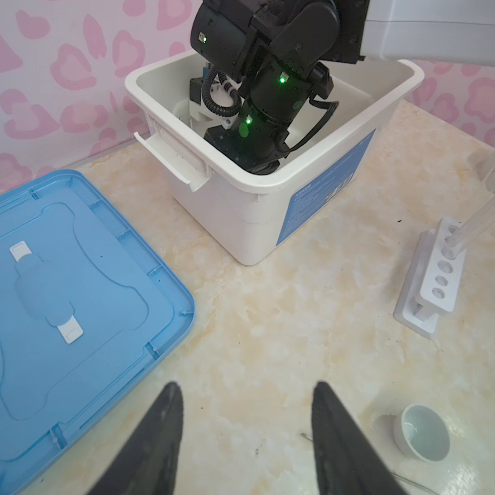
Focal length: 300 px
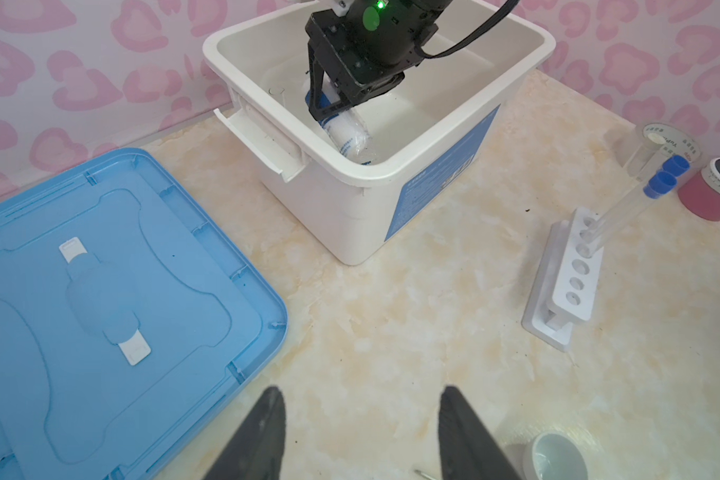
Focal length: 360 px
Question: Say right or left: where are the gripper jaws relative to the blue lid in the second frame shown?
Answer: right

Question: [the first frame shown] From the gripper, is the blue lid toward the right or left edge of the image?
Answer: left

